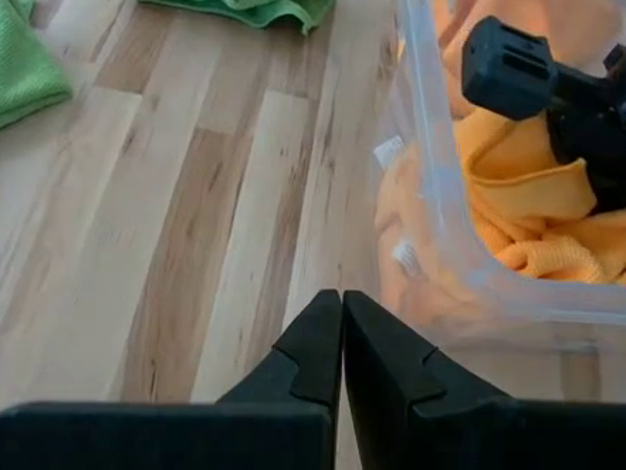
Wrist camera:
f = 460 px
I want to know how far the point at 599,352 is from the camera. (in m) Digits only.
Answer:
0.311
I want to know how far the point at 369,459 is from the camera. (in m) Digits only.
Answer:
0.079
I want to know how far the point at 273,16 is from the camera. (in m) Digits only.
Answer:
0.376
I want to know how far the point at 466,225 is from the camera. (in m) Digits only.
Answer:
0.158
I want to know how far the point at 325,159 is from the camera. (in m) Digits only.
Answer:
0.343
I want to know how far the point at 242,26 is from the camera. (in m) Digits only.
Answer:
0.391
